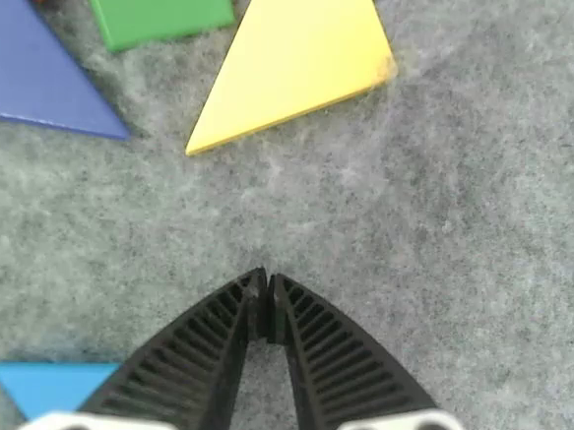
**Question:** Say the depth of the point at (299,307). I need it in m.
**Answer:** 0.113 m

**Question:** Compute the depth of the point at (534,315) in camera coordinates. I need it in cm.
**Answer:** 16.0 cm

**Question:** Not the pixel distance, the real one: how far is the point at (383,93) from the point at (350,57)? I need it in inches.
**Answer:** 0.6 in

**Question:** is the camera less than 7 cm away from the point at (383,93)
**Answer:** No

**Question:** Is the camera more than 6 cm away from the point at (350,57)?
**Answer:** Yes

